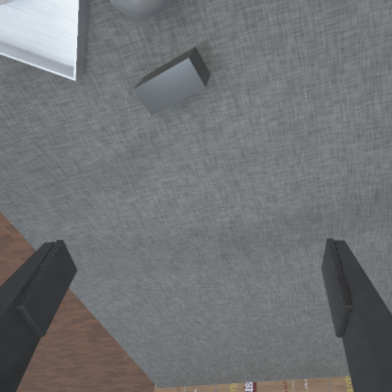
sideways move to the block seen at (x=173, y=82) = Left by 6 centimeters.
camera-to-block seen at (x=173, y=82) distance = 35 centimeters.
